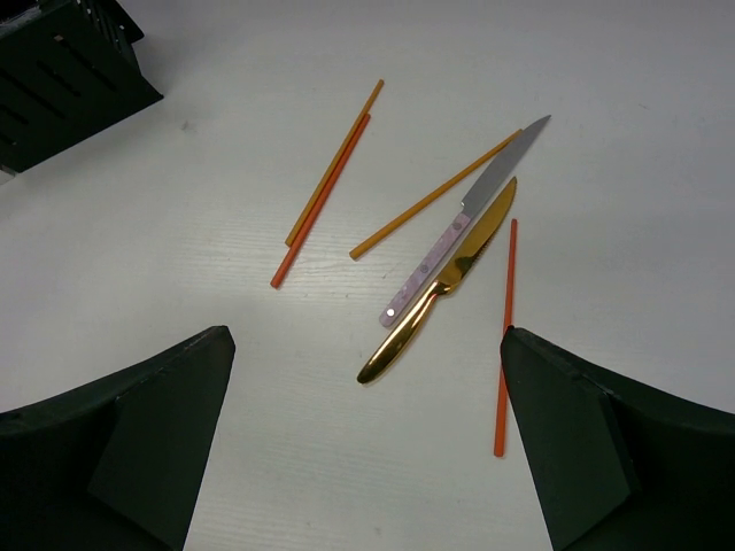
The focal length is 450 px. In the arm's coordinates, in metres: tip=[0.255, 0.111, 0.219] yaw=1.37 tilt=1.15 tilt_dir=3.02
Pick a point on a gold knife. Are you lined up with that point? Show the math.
Gold knife: pixel (442, 287)
Going straight down, the gripper lands at: (420, 379)
Offset right in the image ~ 0.021 m
Offset up in the image ~ 0.071 m
Image right, in the arm's axes = (cos(yaw), sin(yaw)) = (cos(1.37), sin(1.37)) = (0.199, 0.980)
Image up, in the arm's axes = (-sin(yaw), cos(yaw)) = (-0.980, 0.199)
Move = offset right * image right + offset up * image up = 0.021 * (0.199, 0.980) + 0.071 * (-0.980, 0.199) = (-0.065, 0.035) m
New position = tip + move = (0.255, 0.111) + (-0.065, 0.035) = (0.190, 0.146) m
Length of the move = sqrt((-0.065)**2 + 0.035**2) = 0.074 m
Lined up (within 0.02 m)? 0.074 >= 0.02, so no
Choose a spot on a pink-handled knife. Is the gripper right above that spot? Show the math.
Pink-handled knife: pixel (459, 224)
Going straight down, the gripper lands at: (420, 379)
Offset right in the image ~ 0.038 m
Offset up in the image ~ 0.124 m
Image right, in the arm's axes = (cos(yaw), sin(yaw)) = (cos(1.37), sin(1.37)) = (0.199, 0.980)
Image up, in the arm's axes = (-sin(yaw), cos(yaw)) = (-0.980, 0.199)
Move = offset right * image right + offset up * image up = 0.038 * (0.199, 0.980) + 0.124 * (-0.980, 0.199) = (-0.114, 0.062) m
New position = tip + move = (0.255, 0.111) + (-0.114, 0.062) = (0.141, 0.173) m
Length of the move = sqrt((-0.114)**2 + 0.062**2) = 0.130 m
Lined up (within 0.02 m)? 0.130 >= 0.02, so no
